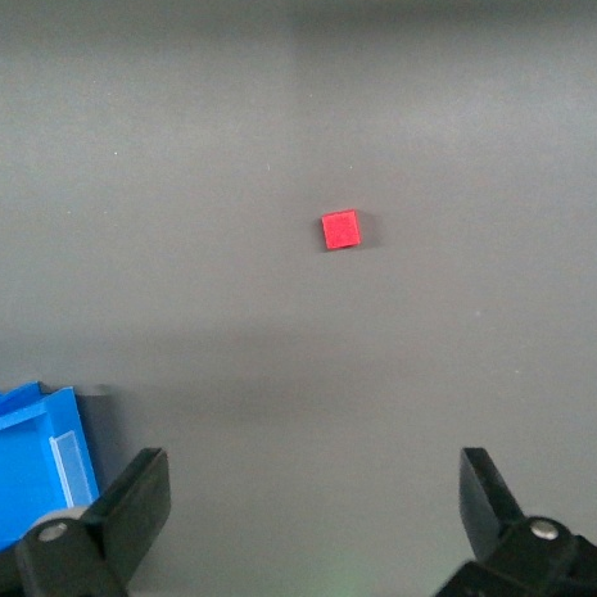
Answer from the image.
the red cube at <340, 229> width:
3.8 cm
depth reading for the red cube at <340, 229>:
54.7 cm
